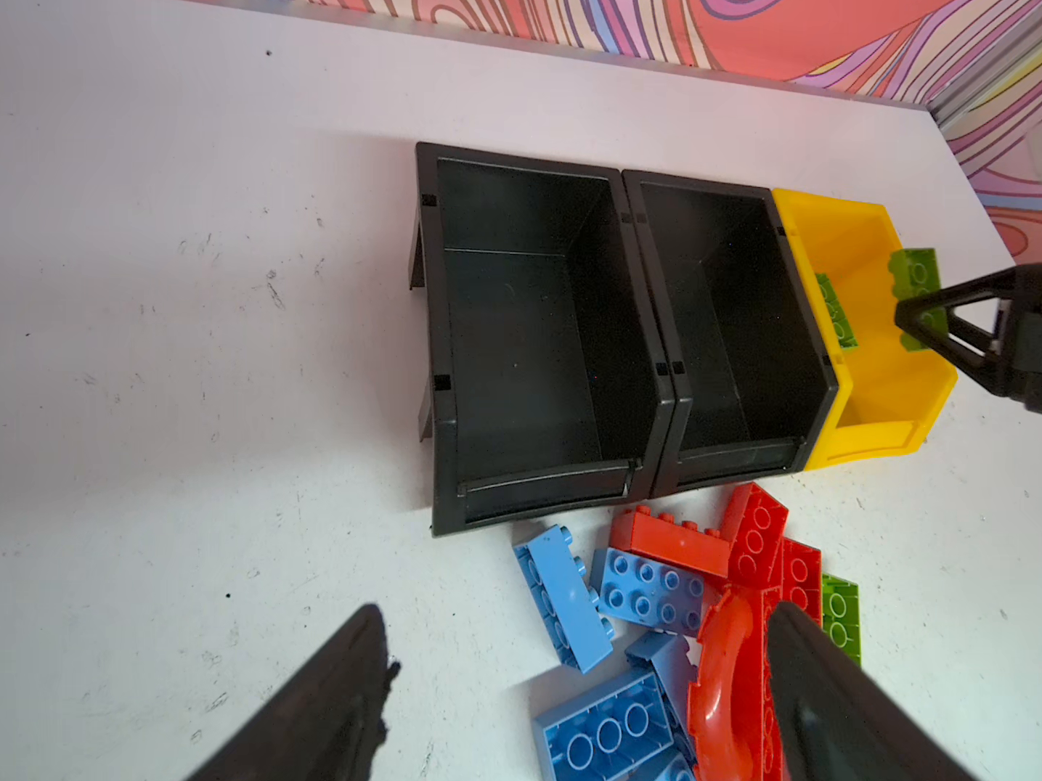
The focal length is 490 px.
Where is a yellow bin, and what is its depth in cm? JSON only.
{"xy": [895, 385], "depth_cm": 38.9}
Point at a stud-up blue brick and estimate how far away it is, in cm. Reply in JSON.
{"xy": [581, 632], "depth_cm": 24.9}
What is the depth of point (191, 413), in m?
0.24
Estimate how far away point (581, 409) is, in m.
0.31
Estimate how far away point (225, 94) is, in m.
0.31
